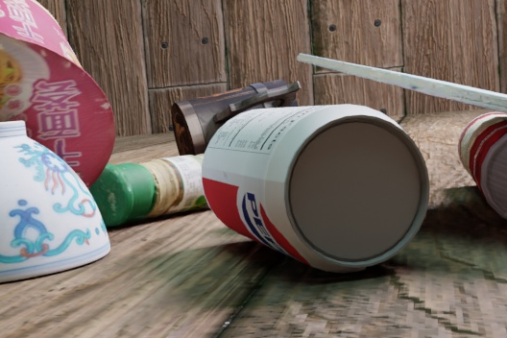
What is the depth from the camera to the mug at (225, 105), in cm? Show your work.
Opposite edges: (173, 130), (297, 101)
Physical size parallel to the image plane ≈ 12.1 cm
Apparent size = sqrt((297 - 173)^2 + (130 - 101)^2) = 127 px
Focal length ≈ 880 px
Distance = focal length * physical size / apparent size = 880 * 12.1 / 127 = 83.8 cm
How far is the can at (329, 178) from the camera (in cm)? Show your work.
Opposite edges: (203, 188), (428, 188)
Physical size parallel to the image plane ≈ 10.6 cm
Apparent size = 428 - 203 = 225 px
Distance = focal length * physical size / apparent size = 880 * 10.6 / 225 = 41.5 cm
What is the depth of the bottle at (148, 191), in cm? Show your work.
Opposite edges: (94, 197), (202, 184)
Physical size parallel to the image plane ≈ 7.5 cm
Apparent size = sqrt((202 - 94)^2 + (197 - 184)^2) = 109 px
Distance = focal length * physical size / apparent size = 880 * 7.5 / 109 = 60.6 cm
